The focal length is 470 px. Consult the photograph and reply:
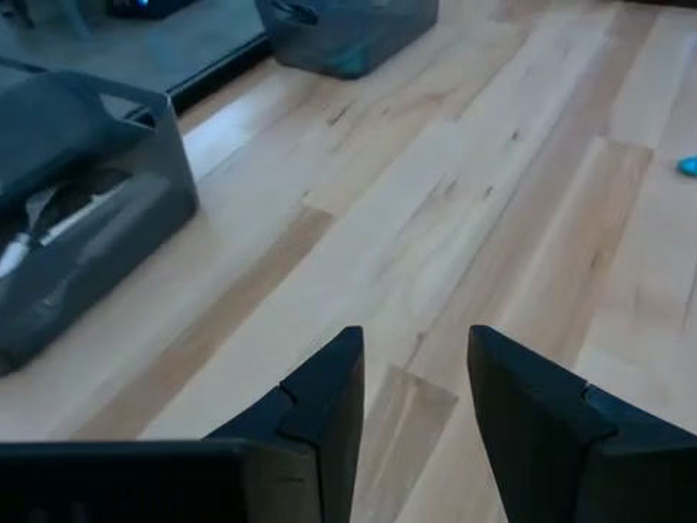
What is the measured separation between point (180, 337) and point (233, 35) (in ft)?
9.288

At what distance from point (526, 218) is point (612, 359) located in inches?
4.44

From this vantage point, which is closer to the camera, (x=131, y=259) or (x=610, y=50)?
(x=131, y=259)

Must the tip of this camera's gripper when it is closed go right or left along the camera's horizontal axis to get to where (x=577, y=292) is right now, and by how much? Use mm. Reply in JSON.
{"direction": "right", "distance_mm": 118}

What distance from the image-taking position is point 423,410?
0.232m

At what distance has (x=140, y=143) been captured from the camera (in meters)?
0.369

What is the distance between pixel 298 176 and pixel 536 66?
0.270 meters

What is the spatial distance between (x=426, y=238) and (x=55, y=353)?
0.236 meters

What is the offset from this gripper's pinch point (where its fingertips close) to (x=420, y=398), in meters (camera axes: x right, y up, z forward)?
(0.021, -0.049, 0.127)

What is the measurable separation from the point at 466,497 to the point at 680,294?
171 millimetres

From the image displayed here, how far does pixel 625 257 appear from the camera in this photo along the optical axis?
28.0 centimetres

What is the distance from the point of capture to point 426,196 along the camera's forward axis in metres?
0.340

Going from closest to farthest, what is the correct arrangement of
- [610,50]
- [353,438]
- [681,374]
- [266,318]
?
[353,438] < [681,374] < [266,318] < [610,50]

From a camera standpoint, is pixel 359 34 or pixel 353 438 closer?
pixel 353 438

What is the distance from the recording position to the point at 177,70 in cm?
247.7

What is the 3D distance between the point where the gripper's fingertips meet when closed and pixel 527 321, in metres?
0.172

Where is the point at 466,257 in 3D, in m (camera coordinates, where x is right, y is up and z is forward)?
(0.075, 0.002, 0.296)

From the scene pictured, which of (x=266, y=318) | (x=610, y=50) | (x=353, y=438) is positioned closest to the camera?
(x=353, y=438)

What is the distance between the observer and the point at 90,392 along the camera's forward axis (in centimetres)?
26.3

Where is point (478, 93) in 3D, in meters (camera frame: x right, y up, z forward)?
(0.121, 0.156, 0.431)

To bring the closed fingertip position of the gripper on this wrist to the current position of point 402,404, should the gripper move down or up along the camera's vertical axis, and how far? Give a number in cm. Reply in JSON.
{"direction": "down", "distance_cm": 5.2}

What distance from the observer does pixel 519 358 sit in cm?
8.4

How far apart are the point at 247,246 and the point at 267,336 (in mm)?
79

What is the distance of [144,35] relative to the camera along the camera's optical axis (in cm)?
286.3

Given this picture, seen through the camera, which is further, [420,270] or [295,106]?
[295,106]

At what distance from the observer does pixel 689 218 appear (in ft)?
0.970

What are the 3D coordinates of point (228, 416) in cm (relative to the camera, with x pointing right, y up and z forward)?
(-6.1, -7.9, 24.3)
